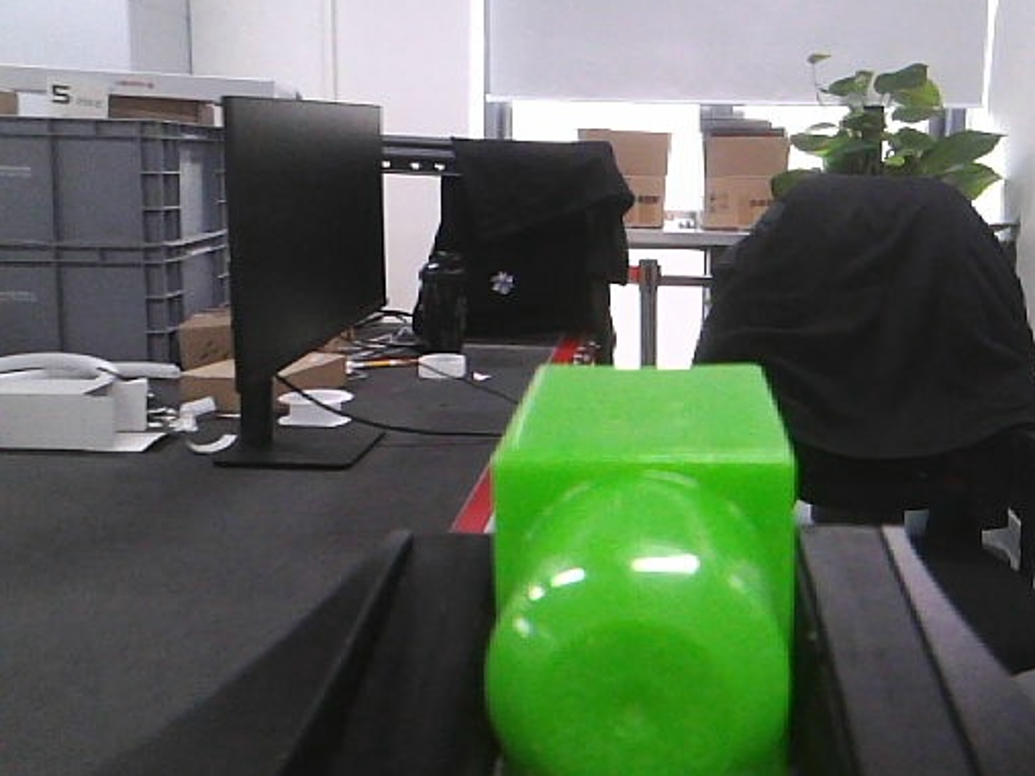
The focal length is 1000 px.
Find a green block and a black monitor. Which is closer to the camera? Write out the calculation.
Green block: pixel (642, 456), depth ≈ 9.5 cm
Black monitor: pixel (301, 272), depth ≈ 120.6 cm
Depths: 9.5 < 120.6
Closer to the camera: green block
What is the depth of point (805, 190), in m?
1.95
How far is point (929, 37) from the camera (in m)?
3.03
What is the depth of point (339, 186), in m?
1.34
